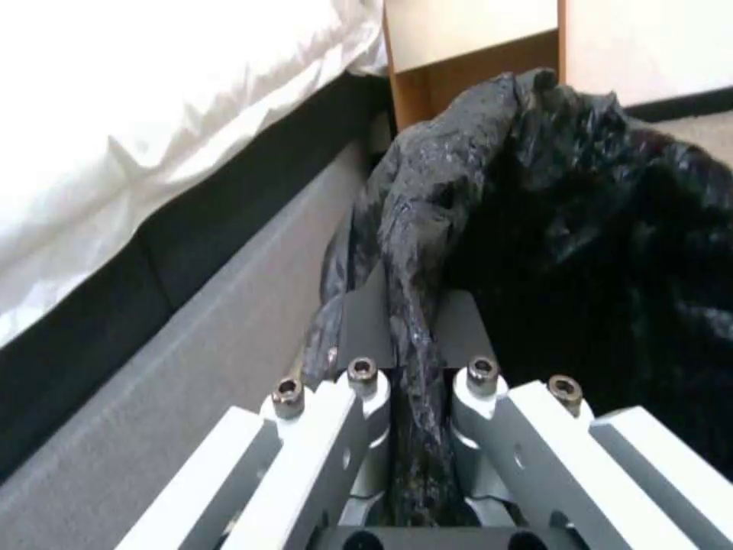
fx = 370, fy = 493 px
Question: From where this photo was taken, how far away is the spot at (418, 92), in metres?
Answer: 1.059m

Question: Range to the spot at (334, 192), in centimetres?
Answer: 86.5cm

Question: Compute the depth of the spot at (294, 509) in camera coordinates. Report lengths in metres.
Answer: 0.063m

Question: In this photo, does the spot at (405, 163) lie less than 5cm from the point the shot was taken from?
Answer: No

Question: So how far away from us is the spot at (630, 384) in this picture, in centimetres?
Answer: 19.6cm

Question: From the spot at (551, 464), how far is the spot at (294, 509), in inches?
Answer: 1.9in

